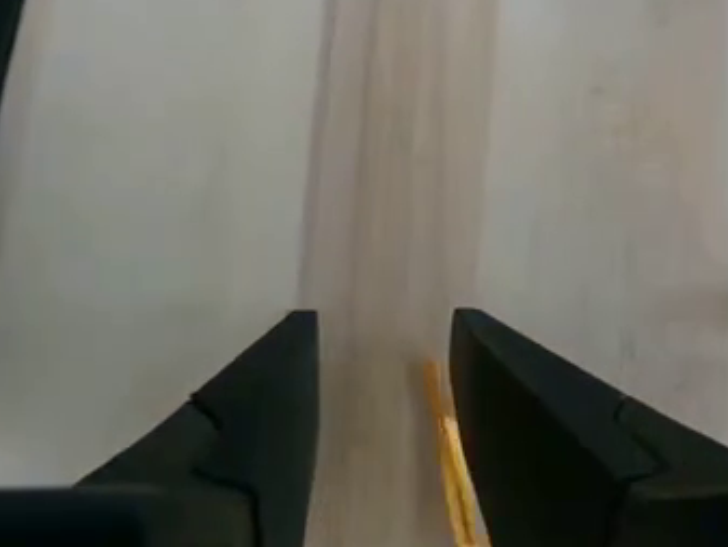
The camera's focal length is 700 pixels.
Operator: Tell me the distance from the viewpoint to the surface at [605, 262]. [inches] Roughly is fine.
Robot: In camera coordinates, the surface at [605, 262] has a depth of 5 in.
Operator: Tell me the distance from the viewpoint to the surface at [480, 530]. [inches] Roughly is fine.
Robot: In camera coordinates, the surface at [480, 530] has a depth of 5 in.
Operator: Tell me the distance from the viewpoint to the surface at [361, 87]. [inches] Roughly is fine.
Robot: In camera coordinates, the surface at [361, 87] has a depth of 5 in.
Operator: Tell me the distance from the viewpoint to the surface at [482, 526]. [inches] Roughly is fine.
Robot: In camera coordinates, the surface at [482, 526] has a depth of 5 in.
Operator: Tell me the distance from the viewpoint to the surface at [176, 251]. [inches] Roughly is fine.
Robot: In camera coordinates, the surface at [176, 251] has a depth of 5 in.
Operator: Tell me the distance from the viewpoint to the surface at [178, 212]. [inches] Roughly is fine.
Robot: In camera coordinates, the surface at [178, 212] has a depth of 5 in.
